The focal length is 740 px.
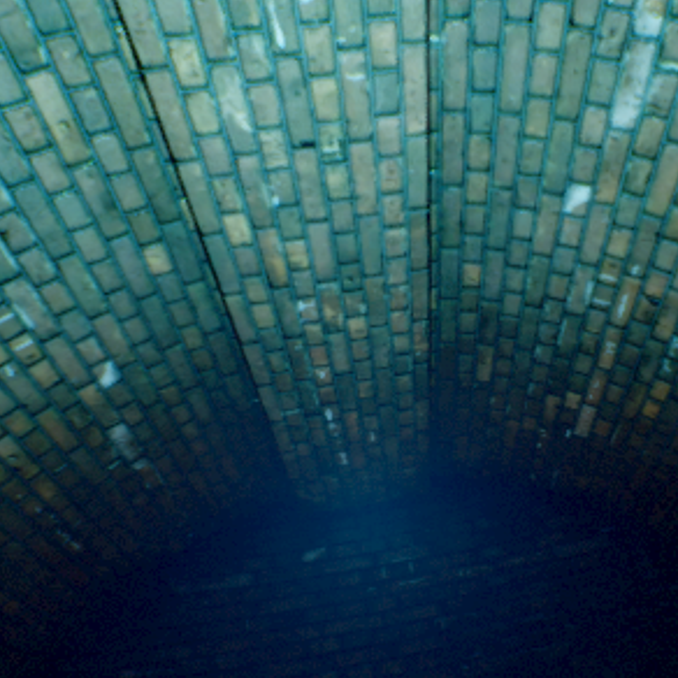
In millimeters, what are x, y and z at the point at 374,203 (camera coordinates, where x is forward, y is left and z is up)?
(2703, -147, 466)

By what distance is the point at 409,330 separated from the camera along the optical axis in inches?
129

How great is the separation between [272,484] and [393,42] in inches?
111

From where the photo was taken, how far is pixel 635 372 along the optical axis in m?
3.24

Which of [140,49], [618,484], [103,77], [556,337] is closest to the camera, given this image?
[140,49]

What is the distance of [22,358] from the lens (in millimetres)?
2934

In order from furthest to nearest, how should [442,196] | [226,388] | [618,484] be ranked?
[618,484] → [226,388] → [442,196]

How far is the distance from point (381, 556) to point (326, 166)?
2.61 m

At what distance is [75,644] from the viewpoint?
407 cm

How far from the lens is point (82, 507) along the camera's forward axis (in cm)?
365

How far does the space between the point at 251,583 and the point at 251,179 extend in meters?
2.62

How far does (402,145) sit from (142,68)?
2.61ft

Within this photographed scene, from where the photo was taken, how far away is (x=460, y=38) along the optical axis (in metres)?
2.35

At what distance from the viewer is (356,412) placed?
3741mm

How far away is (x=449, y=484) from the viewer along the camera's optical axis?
4.58 m

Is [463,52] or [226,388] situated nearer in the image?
[463,52]

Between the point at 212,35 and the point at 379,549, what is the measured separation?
3078mm

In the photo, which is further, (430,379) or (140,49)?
(430,379)

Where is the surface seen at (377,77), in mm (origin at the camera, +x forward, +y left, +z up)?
(2330, -135, 765)

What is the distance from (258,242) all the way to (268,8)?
0.85 meters

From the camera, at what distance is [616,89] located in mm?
2324

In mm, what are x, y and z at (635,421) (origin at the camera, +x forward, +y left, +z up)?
(3488, -1476, -408)

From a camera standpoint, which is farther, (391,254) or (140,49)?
(391,254)
